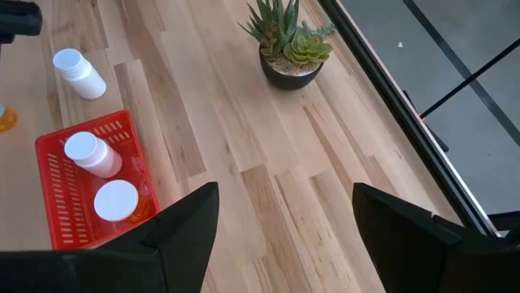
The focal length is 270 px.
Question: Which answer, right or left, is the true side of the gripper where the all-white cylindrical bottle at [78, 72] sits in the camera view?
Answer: left

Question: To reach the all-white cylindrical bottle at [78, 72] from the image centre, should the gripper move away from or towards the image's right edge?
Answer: away from

